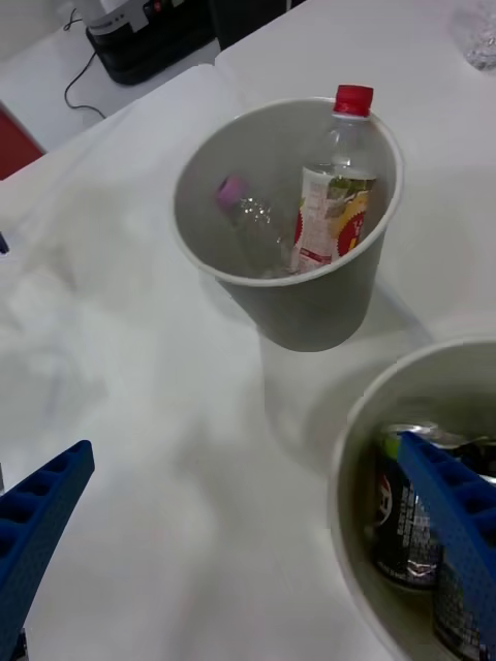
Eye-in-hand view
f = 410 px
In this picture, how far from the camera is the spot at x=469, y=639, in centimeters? 23.6cm
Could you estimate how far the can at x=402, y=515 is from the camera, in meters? 0.274m
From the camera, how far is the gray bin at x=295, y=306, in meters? 0.364m
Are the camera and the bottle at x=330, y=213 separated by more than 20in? no
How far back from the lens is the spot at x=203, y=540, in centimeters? 47.1cm
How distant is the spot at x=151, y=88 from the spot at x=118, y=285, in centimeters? 194.7cm
